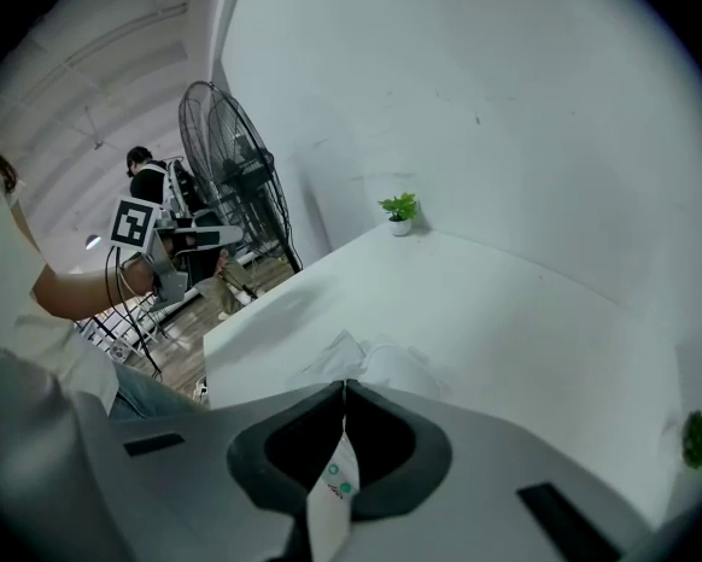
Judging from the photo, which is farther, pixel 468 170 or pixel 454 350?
pixel 468 170

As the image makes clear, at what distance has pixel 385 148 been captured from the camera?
0.415m

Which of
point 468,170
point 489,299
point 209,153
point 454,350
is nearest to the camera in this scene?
point 454,350

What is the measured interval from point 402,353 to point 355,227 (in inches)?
22.75

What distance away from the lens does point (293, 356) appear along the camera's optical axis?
9.78 inches

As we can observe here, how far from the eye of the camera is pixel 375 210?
573 mm

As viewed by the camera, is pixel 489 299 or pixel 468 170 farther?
pixel 468 170

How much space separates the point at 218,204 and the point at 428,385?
34.86 inches

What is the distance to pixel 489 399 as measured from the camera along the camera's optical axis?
146 mm

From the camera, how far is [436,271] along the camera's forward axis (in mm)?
324

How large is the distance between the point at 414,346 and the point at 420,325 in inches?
1.45

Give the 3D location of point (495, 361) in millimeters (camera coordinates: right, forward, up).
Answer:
(175, 176, -95)

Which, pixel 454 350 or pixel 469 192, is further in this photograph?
pixel 469 192

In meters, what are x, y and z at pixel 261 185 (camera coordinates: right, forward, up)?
(-0.358, 0.649, 0.389)

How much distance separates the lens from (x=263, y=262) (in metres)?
2.515

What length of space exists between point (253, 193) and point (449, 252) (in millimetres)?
738

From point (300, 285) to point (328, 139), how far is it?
518 millimetres

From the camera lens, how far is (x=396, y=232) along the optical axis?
0.454 metres

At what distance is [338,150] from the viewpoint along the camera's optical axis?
1.769 ft

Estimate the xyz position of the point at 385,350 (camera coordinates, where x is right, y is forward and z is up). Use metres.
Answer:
(0.044, 0.223, -0.089)

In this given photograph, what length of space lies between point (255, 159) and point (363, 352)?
2.495 feet

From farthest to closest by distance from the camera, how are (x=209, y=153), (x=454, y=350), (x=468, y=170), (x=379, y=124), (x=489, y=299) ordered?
(x=209, y=153) → (x=379, y=124) → (x=468, y=170) → (x=489, y=299) → (x=454, y=350)

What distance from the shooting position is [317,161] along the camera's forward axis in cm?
65.0
